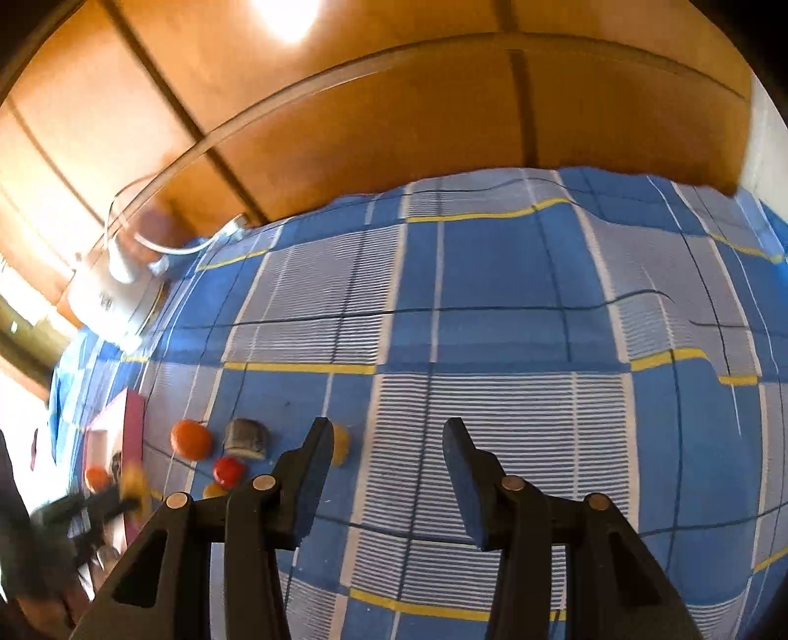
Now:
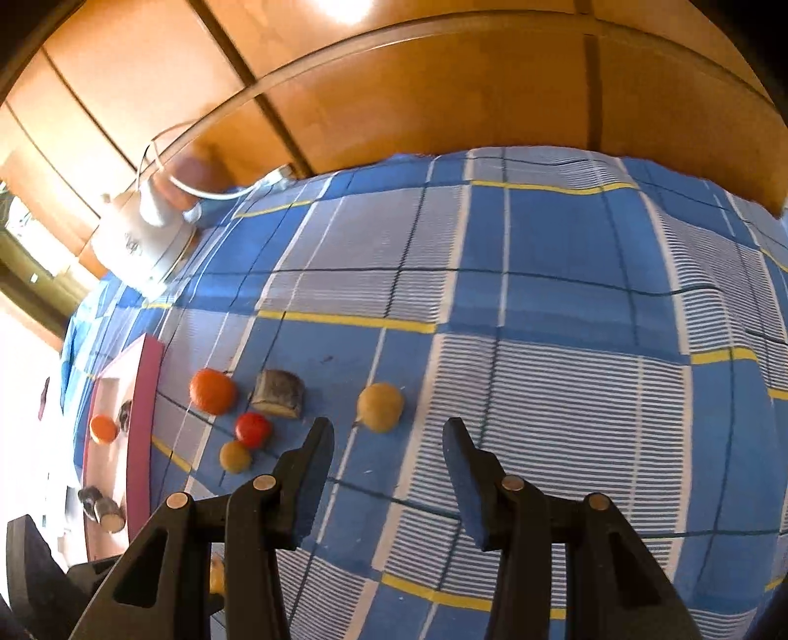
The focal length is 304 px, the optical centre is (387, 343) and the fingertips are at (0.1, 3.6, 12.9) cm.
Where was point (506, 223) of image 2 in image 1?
[439, 258]
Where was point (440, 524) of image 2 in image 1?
[392, 542]
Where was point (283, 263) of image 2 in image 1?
[242, 316]
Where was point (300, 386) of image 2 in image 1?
[264, 431]
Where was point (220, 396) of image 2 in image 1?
[198, 444]
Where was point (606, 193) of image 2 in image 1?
[539, 212]
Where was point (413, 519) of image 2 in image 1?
[369, 539]
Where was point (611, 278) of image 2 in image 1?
[543, 299]
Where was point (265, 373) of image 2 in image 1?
[234, 421]
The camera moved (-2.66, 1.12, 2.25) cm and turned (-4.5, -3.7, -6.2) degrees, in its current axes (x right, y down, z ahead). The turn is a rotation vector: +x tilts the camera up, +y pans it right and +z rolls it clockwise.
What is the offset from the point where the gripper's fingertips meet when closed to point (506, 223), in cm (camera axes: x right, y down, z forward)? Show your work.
Same point in image 1: (439, 258)
Lens distortion: too large to triangulate
Depth ≈ 21.6 cm
Right of the camera ≈ 9.6 cm
Down from the camera ≈ -9.7 cm
Offset = (right, down, depth) - fingertips = (9.6, -9.7, 21.6) - (0.1, 3.6, 12.9) = (9.5, -13.3, 8.7) cm
Between the fingers? no
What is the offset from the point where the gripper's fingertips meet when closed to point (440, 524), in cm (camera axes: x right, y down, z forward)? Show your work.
Same point in image 1: (392, 542)
Lens distortion: too large to triangulate
Depth ≈ 13.9 cm
Right of the camera ≈ 2.8 cm
Down from the camera ≈ 9.6 cm
Offset = (right, down, depth) - fingertips = (2.8, 9.6, 13.9) - (0.1, 3.6, 12.9) = (2.7, 6.0, 1.0) cm
Between the fingers? no
